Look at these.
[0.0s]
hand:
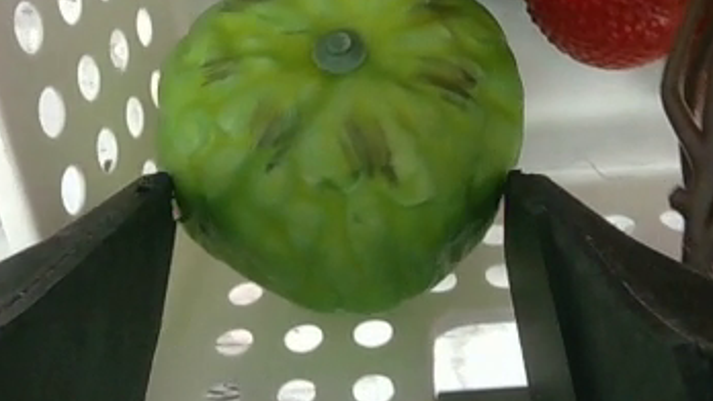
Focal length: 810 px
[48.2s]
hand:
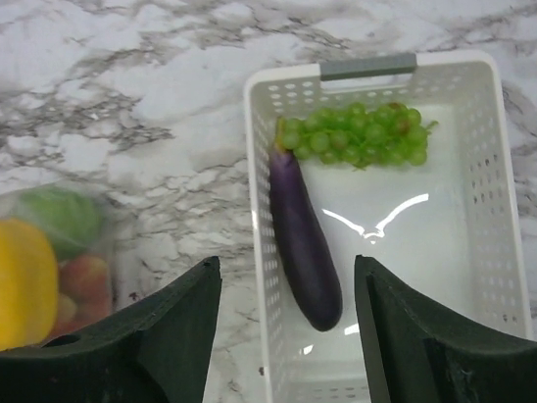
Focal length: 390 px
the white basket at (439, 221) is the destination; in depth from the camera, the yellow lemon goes farther
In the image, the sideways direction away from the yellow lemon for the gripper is right.
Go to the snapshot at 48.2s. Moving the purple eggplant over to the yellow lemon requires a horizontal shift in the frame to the left.
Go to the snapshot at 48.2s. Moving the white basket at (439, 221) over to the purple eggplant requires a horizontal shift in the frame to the left.
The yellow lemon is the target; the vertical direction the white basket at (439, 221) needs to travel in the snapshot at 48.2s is down.
